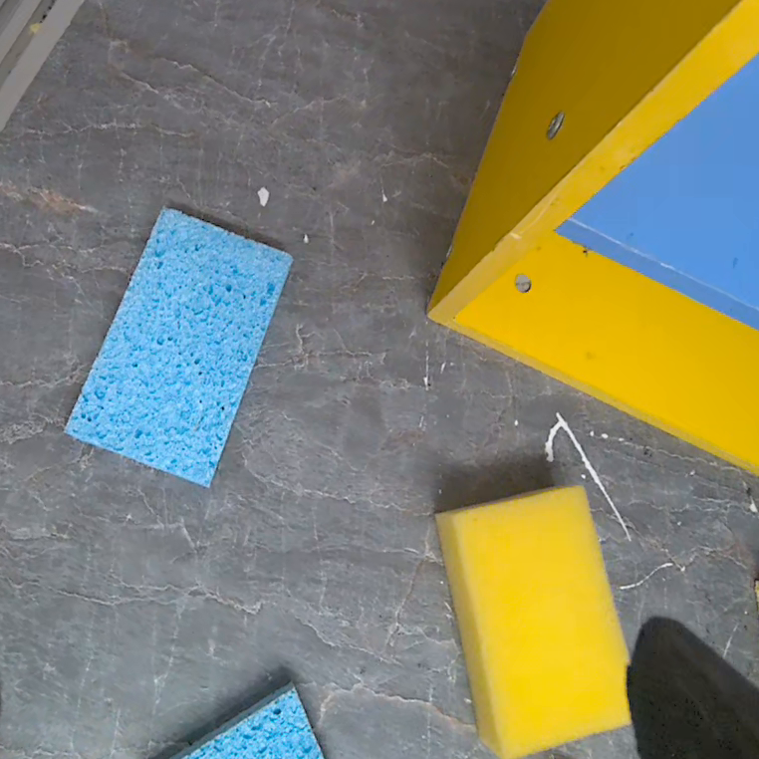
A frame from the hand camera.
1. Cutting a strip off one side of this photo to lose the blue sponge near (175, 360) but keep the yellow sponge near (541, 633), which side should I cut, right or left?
left
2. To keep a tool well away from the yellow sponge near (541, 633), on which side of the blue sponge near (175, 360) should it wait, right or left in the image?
left
